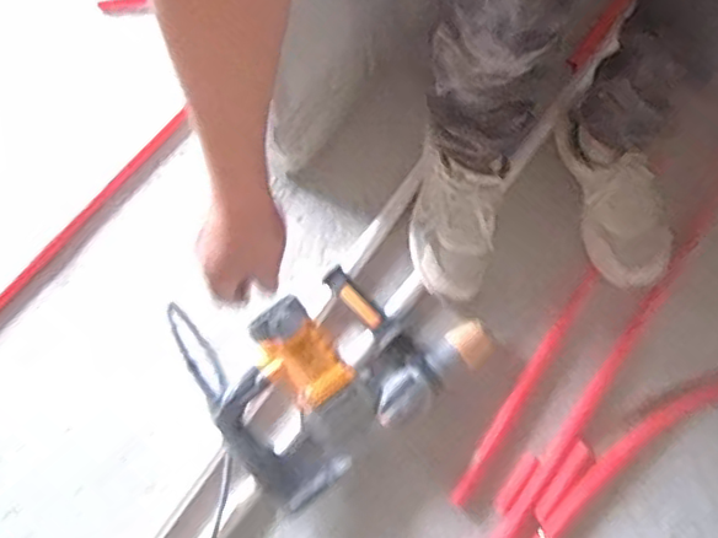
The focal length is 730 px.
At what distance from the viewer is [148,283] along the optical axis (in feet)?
3.65

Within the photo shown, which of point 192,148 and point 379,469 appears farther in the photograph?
point 192,148

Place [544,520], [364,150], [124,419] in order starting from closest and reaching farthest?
[544,520] → [124,419] → [364,150]

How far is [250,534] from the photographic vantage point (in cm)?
94.7

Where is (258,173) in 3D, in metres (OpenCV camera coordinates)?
(-0.078, -0.074, 0.570)

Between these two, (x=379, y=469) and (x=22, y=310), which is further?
(x=22, y=310)

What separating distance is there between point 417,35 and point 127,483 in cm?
77.9

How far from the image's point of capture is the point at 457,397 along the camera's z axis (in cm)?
99.6

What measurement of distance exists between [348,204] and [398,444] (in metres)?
0.37

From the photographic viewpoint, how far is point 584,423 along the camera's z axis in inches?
38.61

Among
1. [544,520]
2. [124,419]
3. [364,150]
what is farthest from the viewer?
[364,150]

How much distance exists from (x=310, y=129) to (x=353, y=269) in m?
0.22

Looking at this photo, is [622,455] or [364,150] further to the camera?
[364,150]

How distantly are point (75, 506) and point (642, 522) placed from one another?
0.75m

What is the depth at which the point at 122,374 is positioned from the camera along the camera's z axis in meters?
1.06

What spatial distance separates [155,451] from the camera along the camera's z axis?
101.3 centimetres

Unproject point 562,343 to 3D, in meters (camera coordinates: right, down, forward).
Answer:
(0.283, 0.103, 1.016)

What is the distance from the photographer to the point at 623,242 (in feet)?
3.22

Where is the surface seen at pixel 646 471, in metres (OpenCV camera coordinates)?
(0.378, 0.267, 0.963)

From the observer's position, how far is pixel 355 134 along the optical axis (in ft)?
3.78

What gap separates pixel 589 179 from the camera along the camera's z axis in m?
0.98

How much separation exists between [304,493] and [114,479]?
0.28 m

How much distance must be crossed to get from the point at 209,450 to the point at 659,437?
1.984ft
